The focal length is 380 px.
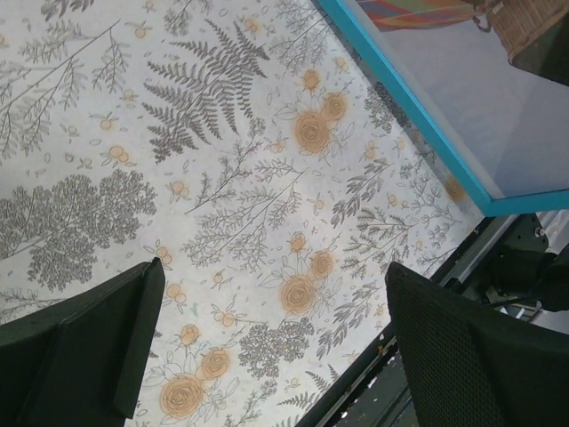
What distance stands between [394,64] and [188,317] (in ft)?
1.098

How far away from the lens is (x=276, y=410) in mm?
388

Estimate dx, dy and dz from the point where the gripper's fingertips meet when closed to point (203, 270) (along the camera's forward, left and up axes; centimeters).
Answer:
(20.8, 7.1, -3.4)

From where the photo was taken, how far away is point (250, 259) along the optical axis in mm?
377

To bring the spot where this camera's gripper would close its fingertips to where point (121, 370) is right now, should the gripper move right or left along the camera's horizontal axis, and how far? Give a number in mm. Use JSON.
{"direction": "left", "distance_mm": 42}

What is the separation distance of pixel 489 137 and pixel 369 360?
279 mm

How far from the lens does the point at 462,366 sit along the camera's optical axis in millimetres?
86

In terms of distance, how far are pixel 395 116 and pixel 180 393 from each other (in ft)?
1.241

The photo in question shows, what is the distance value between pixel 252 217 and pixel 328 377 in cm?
19.6

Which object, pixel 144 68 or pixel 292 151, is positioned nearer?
pixel 144 68

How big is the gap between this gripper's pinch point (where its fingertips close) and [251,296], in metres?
0.238

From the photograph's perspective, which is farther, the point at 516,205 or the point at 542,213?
the point at 542,213

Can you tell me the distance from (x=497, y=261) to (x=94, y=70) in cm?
51.9

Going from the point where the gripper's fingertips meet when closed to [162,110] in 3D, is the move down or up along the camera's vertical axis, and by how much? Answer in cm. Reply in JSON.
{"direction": "up", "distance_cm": 11.3}

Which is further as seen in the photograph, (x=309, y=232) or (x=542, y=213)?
(x=542, y=213)

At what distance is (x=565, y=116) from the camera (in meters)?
0.342

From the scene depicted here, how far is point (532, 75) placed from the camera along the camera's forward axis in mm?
336

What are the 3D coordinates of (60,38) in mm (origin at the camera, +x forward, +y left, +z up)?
(307, 184, 143)

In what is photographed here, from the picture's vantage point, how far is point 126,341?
112mm

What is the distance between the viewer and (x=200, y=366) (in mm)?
355

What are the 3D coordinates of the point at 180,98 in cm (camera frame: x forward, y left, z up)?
(34.9, 9.5, 10.6)

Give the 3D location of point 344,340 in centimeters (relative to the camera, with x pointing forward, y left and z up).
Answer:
(42.4, -6.6, -14.1)

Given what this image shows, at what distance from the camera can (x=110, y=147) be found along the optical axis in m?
0.323

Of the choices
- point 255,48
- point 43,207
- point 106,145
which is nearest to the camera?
point 43,207

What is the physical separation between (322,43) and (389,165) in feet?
0.513

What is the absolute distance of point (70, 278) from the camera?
1.016 feet

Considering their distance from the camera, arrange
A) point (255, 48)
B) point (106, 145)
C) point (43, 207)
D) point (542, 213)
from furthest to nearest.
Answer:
point (542, 213)
point (255, 48)
point (106, 145)
point (43, 207)
